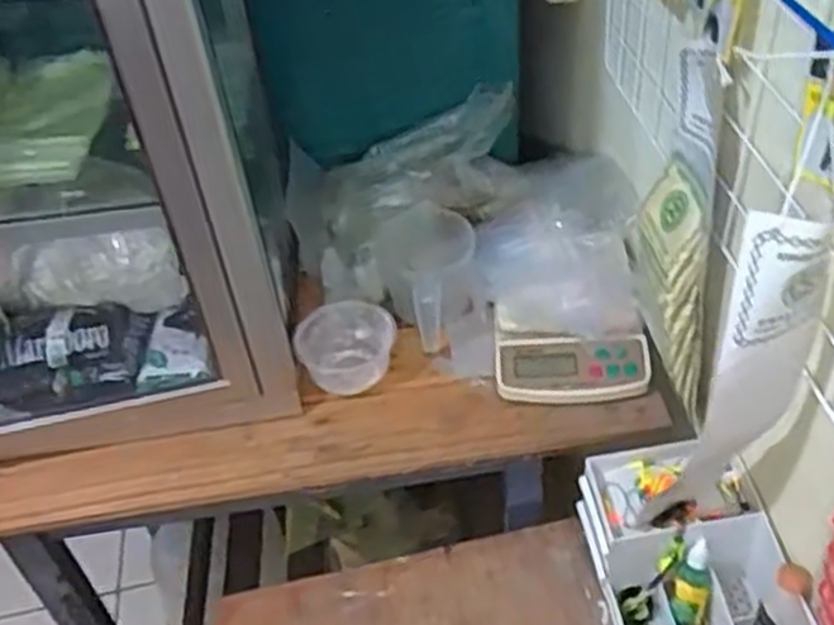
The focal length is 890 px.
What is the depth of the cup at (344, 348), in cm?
93.0
